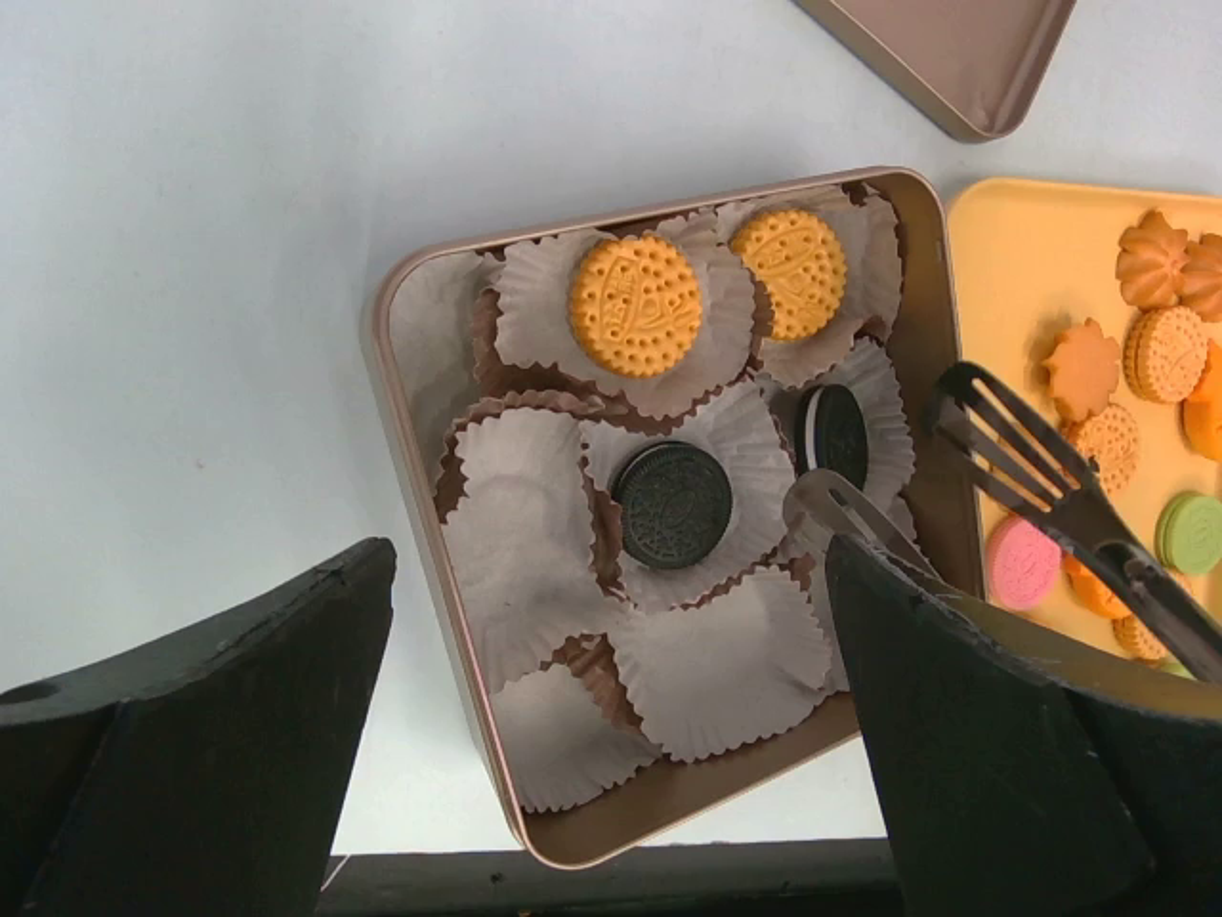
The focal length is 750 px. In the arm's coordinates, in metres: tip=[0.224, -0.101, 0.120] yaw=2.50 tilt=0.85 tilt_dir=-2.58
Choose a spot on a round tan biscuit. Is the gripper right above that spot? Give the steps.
Round tan biscuit: at (791, 249)
Where the gripper would land: (489, 486)
Error right in the image ≈ 0.108 m
Error up in the image ≈ 0.081 m
Image right, in the arm's axes = (cos(yaw), sin(yaw)) = (cos(2.50), sin(2.50)) = (-0.801, 0.598)
Image up, in the arm's axes = (-sin(yaw), cos(yaw)) = (-0.598, -0.801)
Move = error right × image right + error up × image up = 0.108 × (-0.801, 0.598) + 0.081 × (-0.598, -0.801) = (-0.135, 0.000) m
Target = tip + move = (0.224, -0.101) + (-0.135, 0.000) = (0.089, -0.101) m
Length of the move = √((-0.135)² + 0.000²) = 0.135 m
Lined up (within 0.02 m)? 0.135 ≥ 0.02, so no
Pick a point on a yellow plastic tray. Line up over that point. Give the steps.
Yellow plastic tray: at (1033, 243)
Where the gripper would land: (489, 486)
Error right in the image ≈ 0.247 m
Error up in the image ≈ 0.095 m
Image right, in the arm's axes = (cos(yaw), sin(yaw)) = (cos(2.50), sin(2.50)) = (-0.801, 0.598)
Image up, in the arm's axes = (-sin(yaw), cos(yaw)) = (-0.598, -0.801)
Move = error right × image right + error up × image up = 0.247 × (-0.801, 0.598) + 0.095 × (-0.598, -0.801) = (-0.255, 0.072) m
Target = tip + move = (0.224, -0.101) + (-0.255, 0.072) = (-0.031, -0.029) m
Length of the move = √((-0.255)² + 0.072²) = 0.265 m
Lined up to begin with (within 0.02 m)? 0.265 ≥ 0.02, so no
